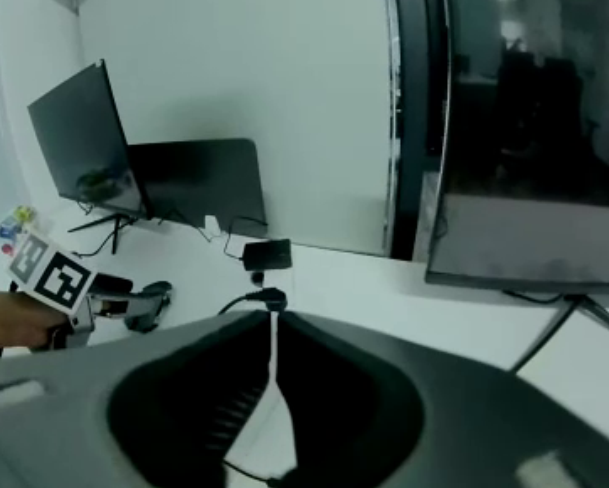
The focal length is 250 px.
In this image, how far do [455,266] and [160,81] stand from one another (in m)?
0.961

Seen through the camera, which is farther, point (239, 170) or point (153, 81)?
point (153, 81)

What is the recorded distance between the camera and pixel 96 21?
1.911 feet

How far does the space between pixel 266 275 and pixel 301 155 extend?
14.47 inches

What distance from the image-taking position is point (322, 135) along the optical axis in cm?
62.2

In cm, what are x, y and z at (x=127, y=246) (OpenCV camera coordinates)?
(-48.8, 2.6, 61.2)

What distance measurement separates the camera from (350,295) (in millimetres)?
460

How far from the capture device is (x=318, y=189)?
0.710m

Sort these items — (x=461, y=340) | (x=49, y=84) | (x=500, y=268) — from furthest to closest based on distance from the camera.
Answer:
(x=49, y=84) > (x=461, y=340) > (x=500, y=268)

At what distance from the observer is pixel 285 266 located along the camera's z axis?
0.468m

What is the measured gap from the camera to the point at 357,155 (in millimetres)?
626

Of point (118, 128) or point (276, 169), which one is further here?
point (276, 169)

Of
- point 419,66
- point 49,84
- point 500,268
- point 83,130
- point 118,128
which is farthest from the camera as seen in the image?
point 49,84

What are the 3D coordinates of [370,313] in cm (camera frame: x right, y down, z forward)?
(10.8, 11.5, 42.1)

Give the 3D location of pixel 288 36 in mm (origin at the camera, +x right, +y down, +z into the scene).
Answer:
(-28, -513, 498)

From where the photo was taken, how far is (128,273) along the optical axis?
520mm

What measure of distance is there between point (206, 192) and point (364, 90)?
46.5 centimetres

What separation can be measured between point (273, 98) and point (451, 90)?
0.528 metres

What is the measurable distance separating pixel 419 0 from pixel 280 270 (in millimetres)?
722

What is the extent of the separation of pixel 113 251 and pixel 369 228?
0.719 m

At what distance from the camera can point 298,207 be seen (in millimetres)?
764

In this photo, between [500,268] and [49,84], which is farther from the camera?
[49,84]

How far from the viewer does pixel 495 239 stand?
26.6 cm
